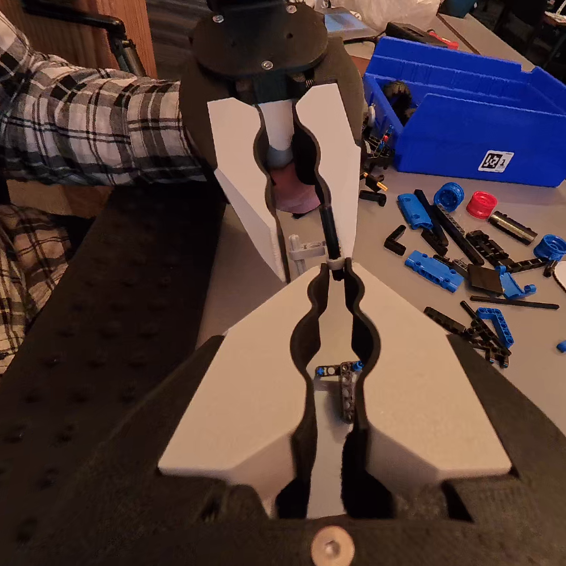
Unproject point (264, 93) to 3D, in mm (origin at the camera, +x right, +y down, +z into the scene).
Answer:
(-7, -102, 205)

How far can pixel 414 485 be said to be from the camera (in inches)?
2.46

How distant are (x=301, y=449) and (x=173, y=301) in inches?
8.45

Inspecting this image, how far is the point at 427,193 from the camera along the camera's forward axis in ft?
1.46

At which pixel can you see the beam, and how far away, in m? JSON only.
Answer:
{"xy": [305, 248], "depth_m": 0.168}

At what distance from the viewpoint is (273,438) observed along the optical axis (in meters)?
0.07

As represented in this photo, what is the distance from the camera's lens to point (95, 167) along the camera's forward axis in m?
0.36

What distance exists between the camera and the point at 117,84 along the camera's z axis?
34.2 cm

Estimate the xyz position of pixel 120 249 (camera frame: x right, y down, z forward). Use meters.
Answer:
(-0.119, -0.024, 0.300)

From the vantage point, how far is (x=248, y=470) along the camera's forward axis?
2.52 inches

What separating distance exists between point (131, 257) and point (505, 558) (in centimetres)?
29.4

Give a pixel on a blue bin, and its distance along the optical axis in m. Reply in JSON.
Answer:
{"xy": [479, 122], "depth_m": 0.412}

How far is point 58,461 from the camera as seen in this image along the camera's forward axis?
194mm

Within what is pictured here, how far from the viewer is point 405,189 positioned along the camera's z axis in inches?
17.58

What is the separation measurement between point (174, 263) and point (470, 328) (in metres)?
0.25
